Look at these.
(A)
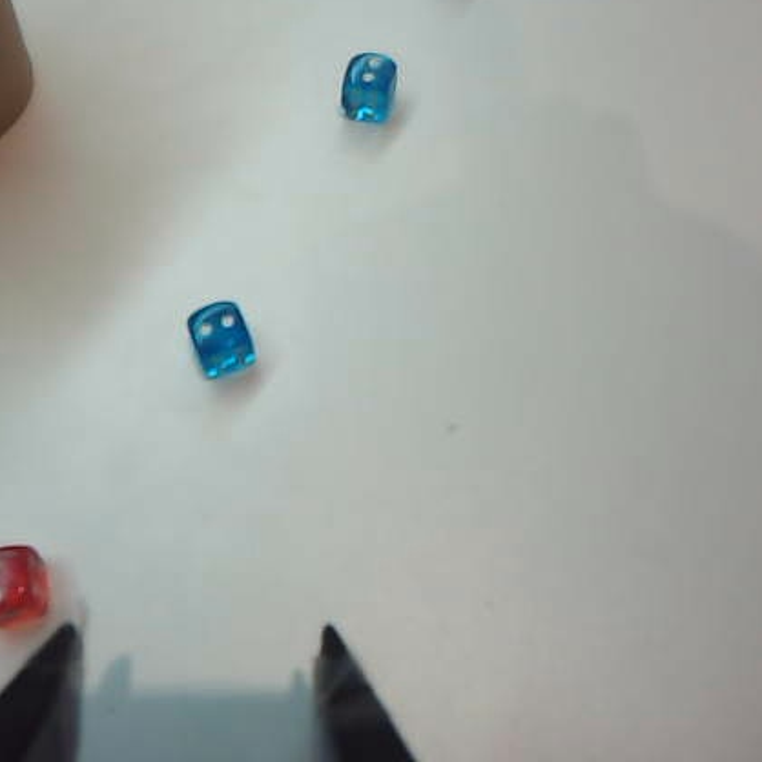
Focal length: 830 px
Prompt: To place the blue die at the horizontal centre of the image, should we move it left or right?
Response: Right

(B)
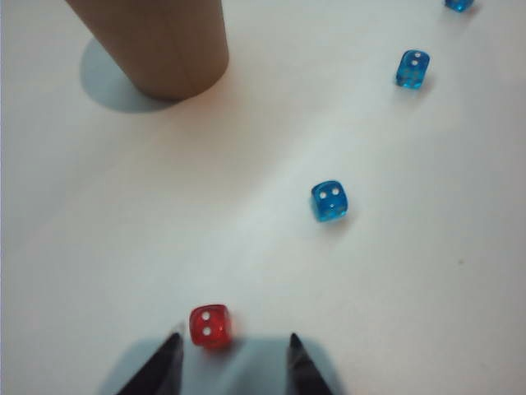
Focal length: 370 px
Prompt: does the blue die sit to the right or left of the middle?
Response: Right

